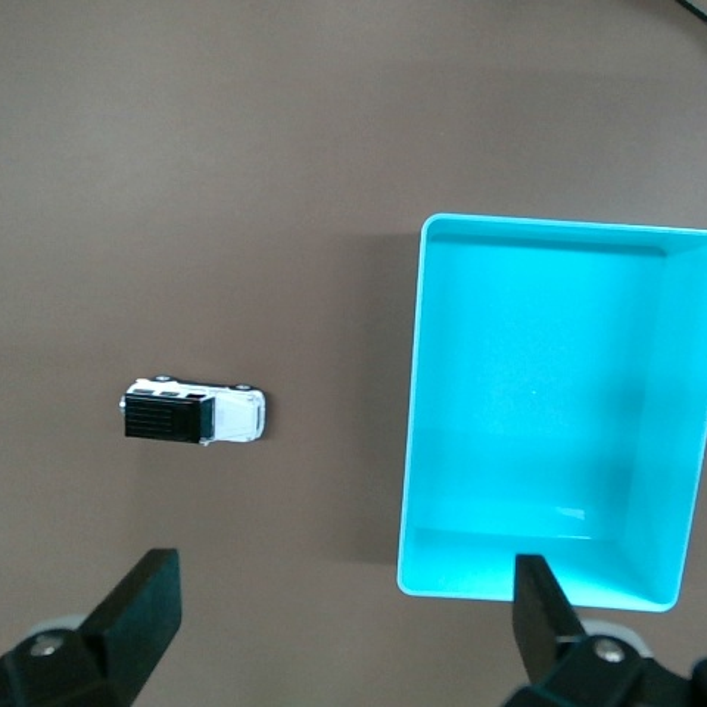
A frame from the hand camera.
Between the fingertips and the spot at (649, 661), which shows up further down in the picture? The spot at (649, 661)
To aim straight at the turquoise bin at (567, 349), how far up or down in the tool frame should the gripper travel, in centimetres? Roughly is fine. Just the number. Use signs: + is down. -2
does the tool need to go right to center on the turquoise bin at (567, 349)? Yes
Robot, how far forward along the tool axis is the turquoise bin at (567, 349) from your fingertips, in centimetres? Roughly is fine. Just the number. 39
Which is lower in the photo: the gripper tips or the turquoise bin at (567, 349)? The gripper tips
